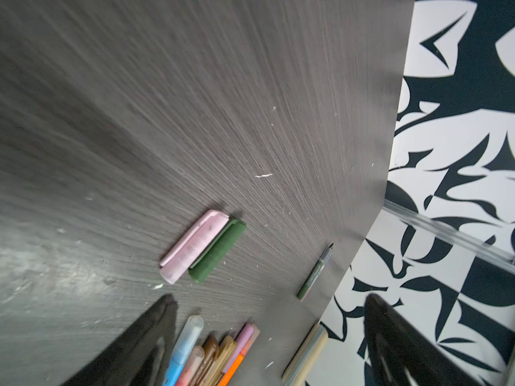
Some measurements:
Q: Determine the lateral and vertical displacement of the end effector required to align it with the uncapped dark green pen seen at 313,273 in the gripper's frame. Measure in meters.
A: The gripper should go 0.096m to the right and 0.254m down.
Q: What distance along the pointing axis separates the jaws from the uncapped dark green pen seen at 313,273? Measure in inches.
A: Looks like 9.8in.
